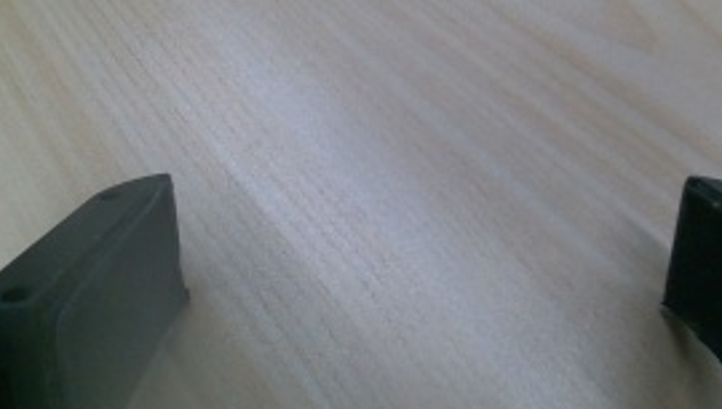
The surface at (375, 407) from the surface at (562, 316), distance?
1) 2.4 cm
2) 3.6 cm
2
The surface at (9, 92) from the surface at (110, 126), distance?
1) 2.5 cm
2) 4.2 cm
1
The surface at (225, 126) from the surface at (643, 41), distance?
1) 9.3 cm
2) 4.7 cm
1
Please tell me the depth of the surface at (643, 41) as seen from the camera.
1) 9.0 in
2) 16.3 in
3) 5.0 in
3
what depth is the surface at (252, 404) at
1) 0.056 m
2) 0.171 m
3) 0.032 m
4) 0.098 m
4
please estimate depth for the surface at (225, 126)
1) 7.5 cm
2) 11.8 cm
2
